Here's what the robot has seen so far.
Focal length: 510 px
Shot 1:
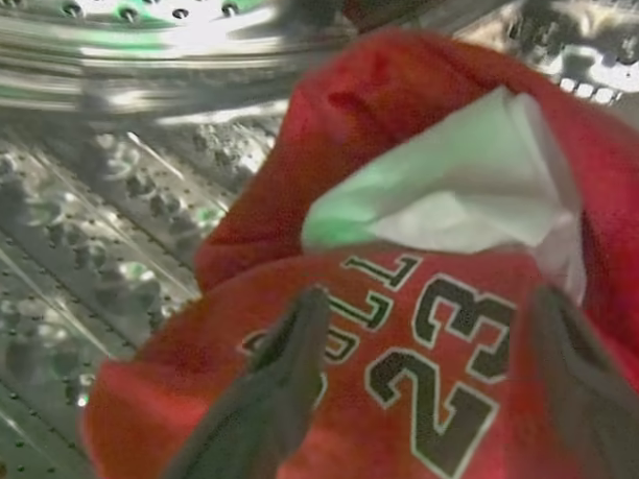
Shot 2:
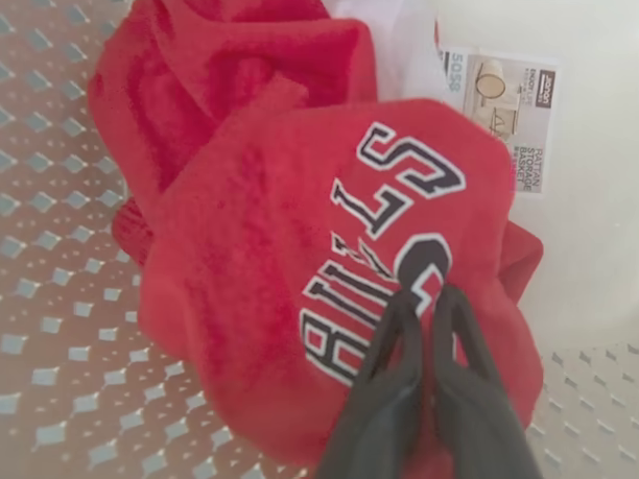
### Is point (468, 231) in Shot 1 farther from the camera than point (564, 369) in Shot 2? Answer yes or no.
no

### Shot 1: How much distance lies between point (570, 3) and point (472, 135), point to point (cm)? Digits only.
20.4

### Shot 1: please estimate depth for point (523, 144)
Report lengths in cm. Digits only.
12.4

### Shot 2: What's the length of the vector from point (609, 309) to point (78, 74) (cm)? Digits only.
24.3

